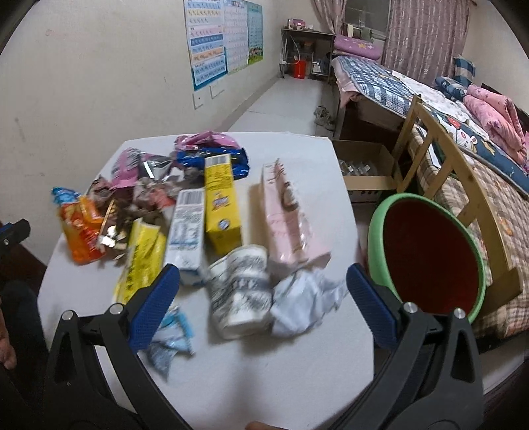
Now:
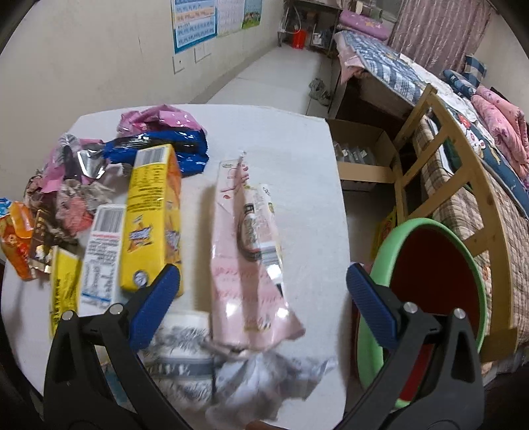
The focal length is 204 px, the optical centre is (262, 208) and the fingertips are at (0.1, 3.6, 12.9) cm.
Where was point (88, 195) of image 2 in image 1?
[165, 187]
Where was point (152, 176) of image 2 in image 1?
[223, 170]
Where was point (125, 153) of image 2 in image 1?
[195, 160]
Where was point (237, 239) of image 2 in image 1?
[282, 203]
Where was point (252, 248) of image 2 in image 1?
[292, 204]
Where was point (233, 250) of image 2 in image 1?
[279, 209]
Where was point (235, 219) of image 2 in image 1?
[279, 193]
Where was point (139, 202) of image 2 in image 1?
[216, 184]
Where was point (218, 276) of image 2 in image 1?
[272, 224]
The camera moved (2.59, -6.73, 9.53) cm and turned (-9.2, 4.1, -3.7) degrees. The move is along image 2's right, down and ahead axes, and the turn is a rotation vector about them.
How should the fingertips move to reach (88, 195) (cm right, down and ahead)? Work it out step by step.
In image 1: (165, 187)
Lens distortion: too large to triangulate
Depth ≈ 14.8 cm
Right of the camera ≈ -17.4 cm
Down from the camera ≈ -1.2 cm
From the fingertips = (right, down, depth) − fingertips = (-17.4, -1.2, 14.8) − (0.1, 3.6, 12.9) = (-17.5, -4.8, 1.9) cm
Between the fingers? no
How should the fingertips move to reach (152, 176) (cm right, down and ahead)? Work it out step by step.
In image 1: (223, 170)
Lens distortion: too large to triangulate
Depth ≈ 15.2 cm
Right of the camera ≈ -9.2 cm
Down from the camera ≈ -2.7 cm
From the fingertips = (right, down, depth) − fingertips = (-9.2, -2.7, 15.2) − (0.1, 3.6, 12.9) = (-9.3, -6.3, 2.3) cm
Between the fingers? no
